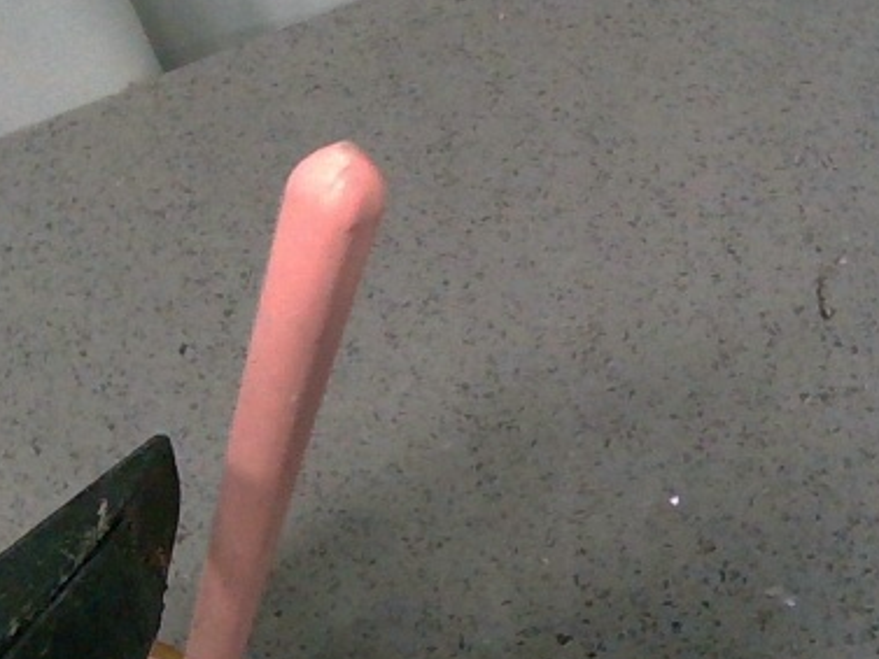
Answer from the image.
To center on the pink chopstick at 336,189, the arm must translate left.
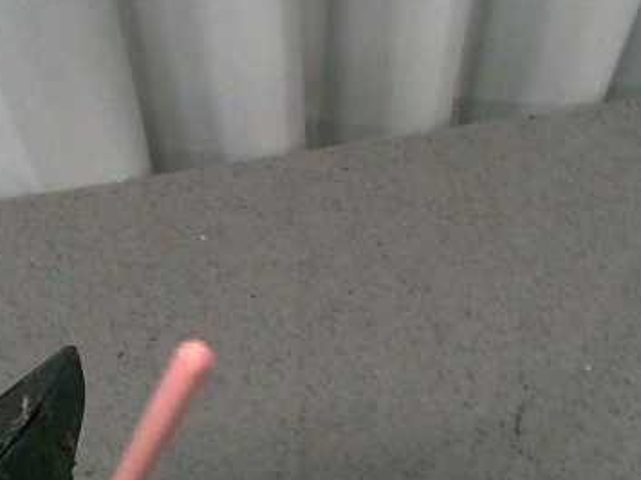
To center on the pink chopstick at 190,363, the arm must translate left.
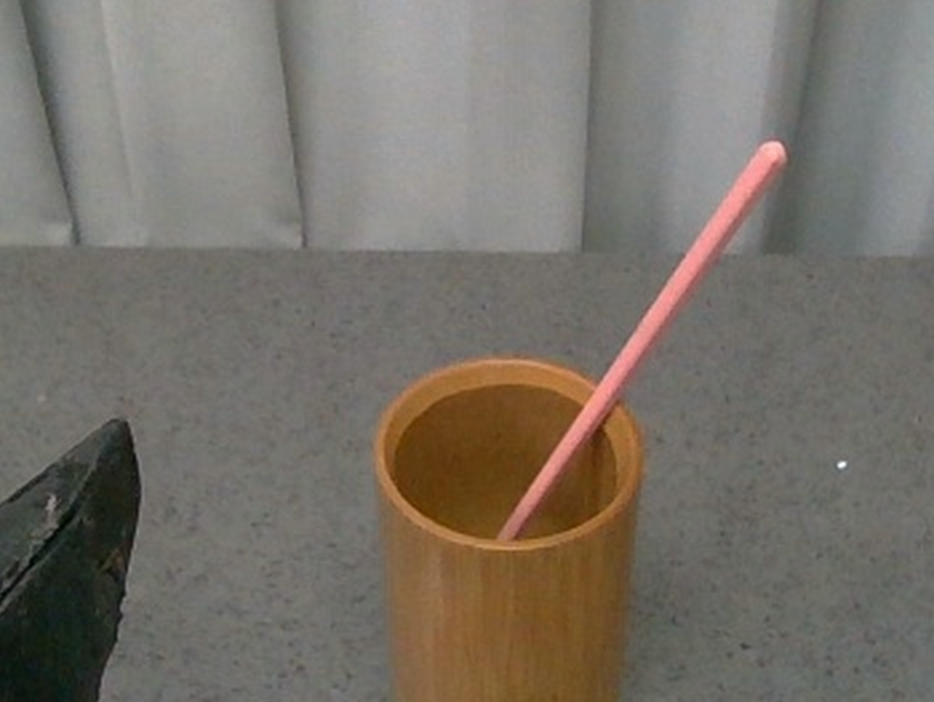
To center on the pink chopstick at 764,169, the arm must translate right.
